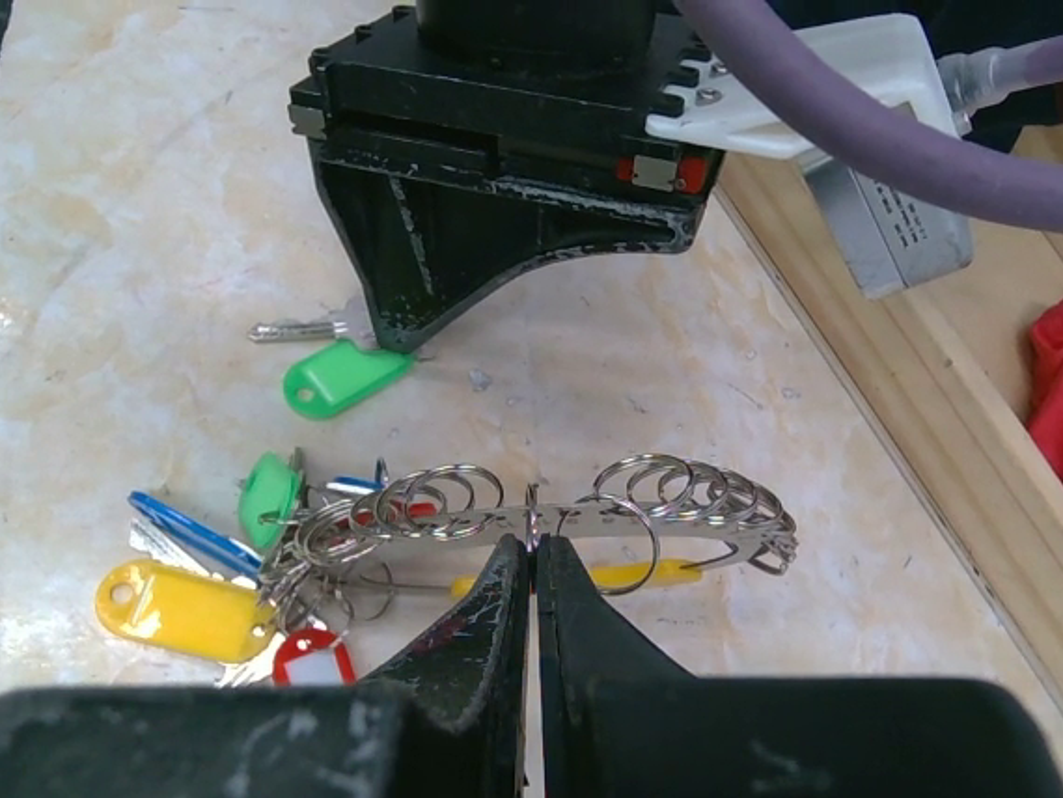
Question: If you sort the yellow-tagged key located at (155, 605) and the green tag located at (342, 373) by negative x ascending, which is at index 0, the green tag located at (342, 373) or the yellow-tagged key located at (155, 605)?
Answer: the green tag

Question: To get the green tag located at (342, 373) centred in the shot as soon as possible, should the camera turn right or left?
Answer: left

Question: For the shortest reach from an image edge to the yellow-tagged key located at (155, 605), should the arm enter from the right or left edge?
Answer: left

